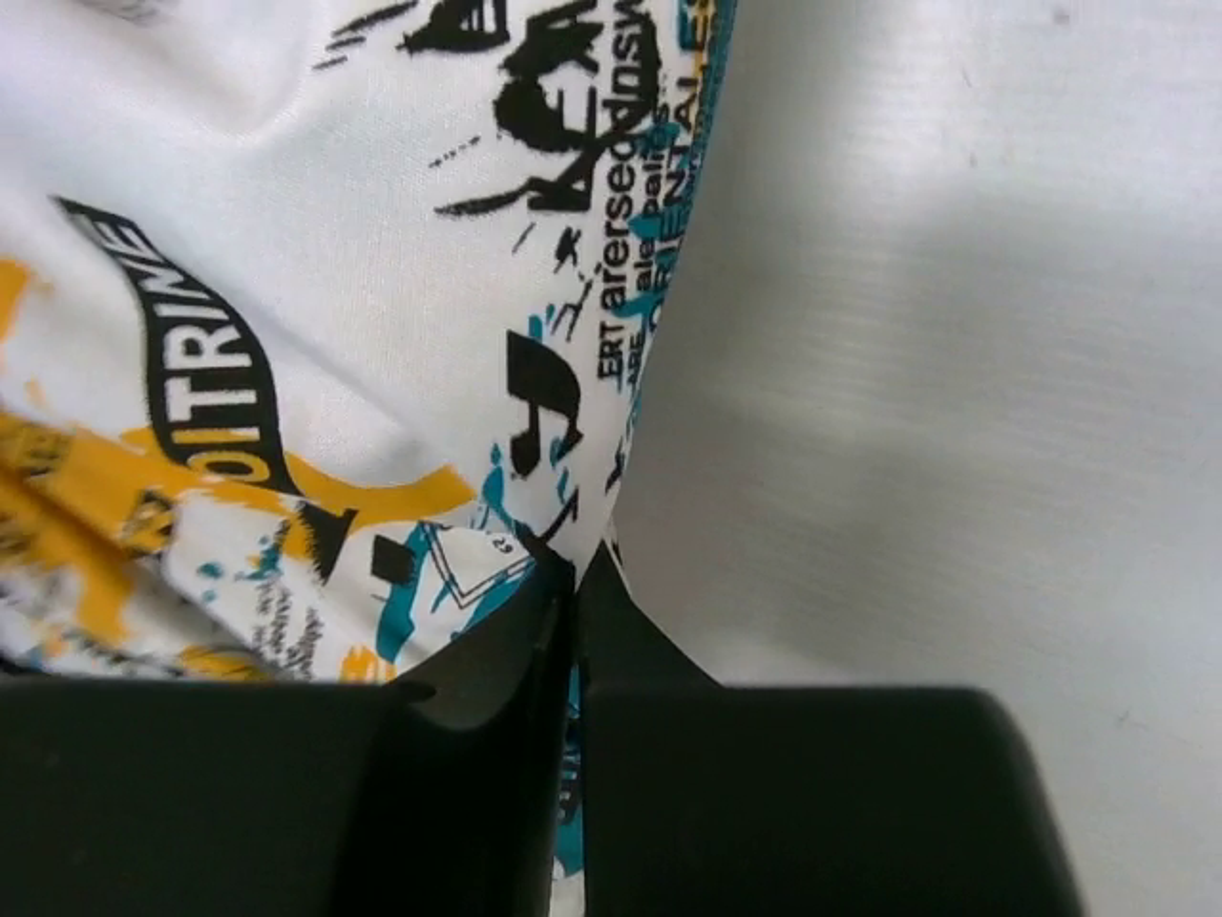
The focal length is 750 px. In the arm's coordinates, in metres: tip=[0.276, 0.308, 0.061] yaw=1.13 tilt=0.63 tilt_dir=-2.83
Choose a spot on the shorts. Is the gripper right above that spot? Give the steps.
Shorts: pixel (384, 344)
Spot straight below the gripper: (664, 472)
Gap right in the picture ~ -0.033 m
Gap up in the picture ~ 0.042 m
Picture right, in the arm's axes = (cos(yaw), sin(yaw)) = (cos(1.13), sin(1.13)) = (0.427, 0.904)
Picture up, in the arm's axes = (-sin(yaw), cos(yaw)) = (-0.904, 0.427)
Move = gap right * picture right + gap up * picture up = -0.033 * (0.427, 0.904) + 0.042 * (-0.904, 0.427) = (-0.052, -0.012) m
New position = tip + move = (0.276, 0.308) + (-0.052, -0.012) = (0.224, 0.296) m
Length of the move = sqrt((-0.052)**2 + (-0.012)**2) = 0.053 m
Lined up (within 0.02 m)? 0.053 >= 0.02, so no
